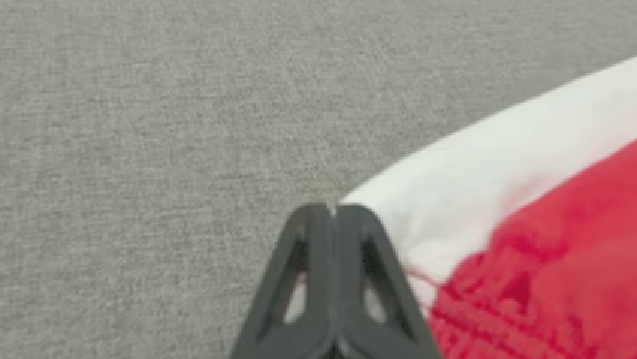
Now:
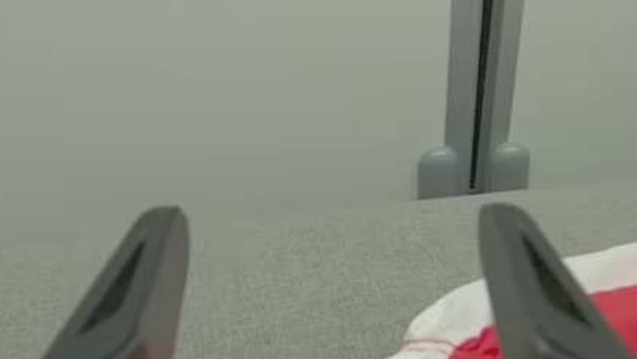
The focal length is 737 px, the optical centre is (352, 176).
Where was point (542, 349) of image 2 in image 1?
on the gripper
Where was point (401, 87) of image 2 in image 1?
out of view
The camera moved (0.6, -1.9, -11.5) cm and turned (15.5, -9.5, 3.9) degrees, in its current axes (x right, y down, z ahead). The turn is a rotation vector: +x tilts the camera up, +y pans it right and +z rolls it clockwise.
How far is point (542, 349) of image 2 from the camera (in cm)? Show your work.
Match in image 1: it moves with the camera, so can't triangulate
Depth ≈ 8.1 cm
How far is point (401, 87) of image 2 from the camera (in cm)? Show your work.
Match in image 1: out of view, so can't triangulate
Depth ≈ 68.6 cm
